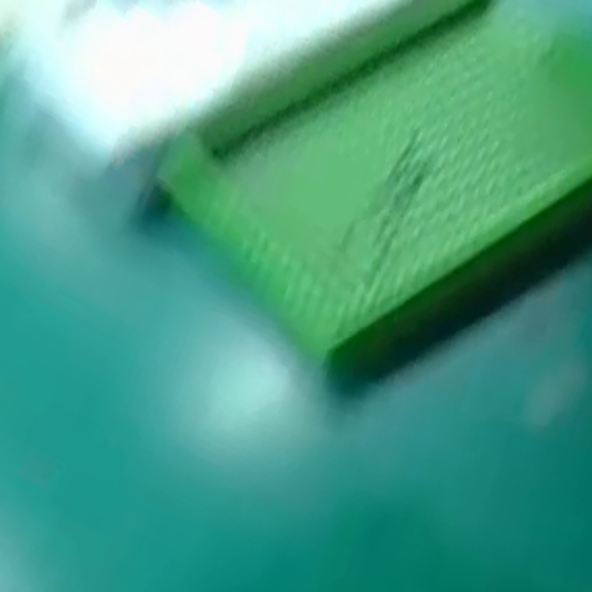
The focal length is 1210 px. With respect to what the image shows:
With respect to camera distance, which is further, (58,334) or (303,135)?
(58,334)

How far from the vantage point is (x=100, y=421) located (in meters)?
0.821

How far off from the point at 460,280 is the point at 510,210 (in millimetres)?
29

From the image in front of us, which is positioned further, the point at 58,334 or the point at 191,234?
the point at 58,334

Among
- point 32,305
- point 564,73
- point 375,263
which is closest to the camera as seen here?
point 375,263

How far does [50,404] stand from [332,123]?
46.5cm

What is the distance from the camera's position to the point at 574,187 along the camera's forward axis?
0.390 m

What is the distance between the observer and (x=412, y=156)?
0.404 m

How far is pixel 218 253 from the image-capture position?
0.399m

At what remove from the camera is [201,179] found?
401 millimetres

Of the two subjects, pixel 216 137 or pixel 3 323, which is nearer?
pixel 216 137

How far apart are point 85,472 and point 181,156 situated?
482 millimetres

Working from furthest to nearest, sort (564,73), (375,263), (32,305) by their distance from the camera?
(32,305) > (564,73) > (375,263)

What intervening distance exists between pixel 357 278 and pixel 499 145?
2.67 inches

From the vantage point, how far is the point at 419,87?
16.54 inches

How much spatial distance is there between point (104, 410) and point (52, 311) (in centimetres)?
7.5

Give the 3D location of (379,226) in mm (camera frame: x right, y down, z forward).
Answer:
(27, -22, 393)

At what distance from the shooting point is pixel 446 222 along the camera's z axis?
1.290 ft

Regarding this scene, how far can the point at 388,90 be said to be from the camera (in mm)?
418

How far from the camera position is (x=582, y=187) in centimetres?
39.0

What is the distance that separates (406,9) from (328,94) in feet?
0.127

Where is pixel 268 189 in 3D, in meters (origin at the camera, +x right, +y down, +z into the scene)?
(-0.009, -0.034, 0.401)

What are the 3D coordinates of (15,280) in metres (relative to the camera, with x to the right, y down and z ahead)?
(-0.175, -0.008, 0.784)
